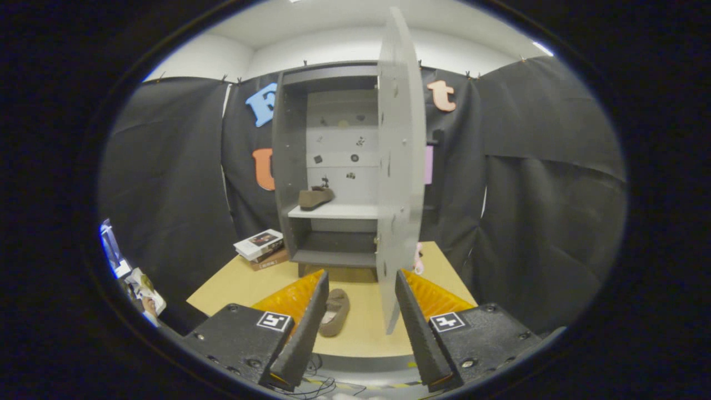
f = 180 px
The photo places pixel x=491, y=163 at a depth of 98.4cm.
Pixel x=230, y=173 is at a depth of 98.2cm.
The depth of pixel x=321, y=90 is 66.0cm.
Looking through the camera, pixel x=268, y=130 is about 97.7cm away.
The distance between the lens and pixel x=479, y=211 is 117.9cm.
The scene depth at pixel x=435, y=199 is 116.1cm.
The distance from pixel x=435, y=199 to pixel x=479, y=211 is 40.6cm.
